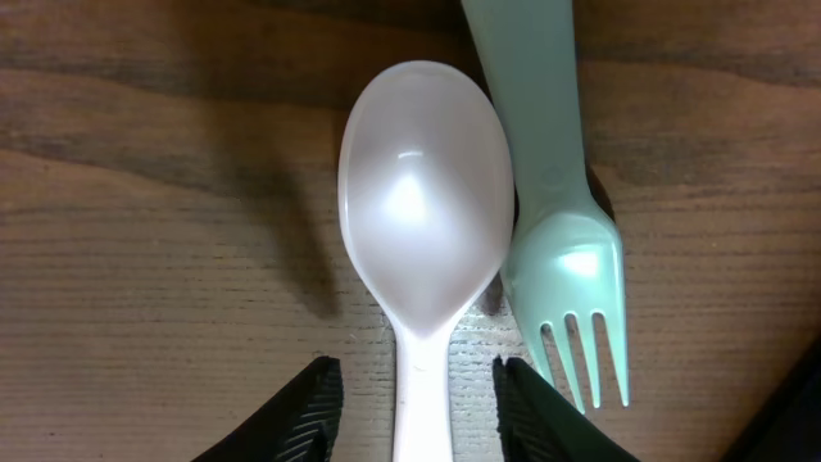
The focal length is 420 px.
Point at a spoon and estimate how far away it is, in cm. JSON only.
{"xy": [426, 173], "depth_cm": 7.1}
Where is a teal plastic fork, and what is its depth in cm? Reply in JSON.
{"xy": [562, 270], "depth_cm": 8.6}
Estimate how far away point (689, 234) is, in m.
0.092
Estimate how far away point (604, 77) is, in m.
0.074
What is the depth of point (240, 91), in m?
0.074
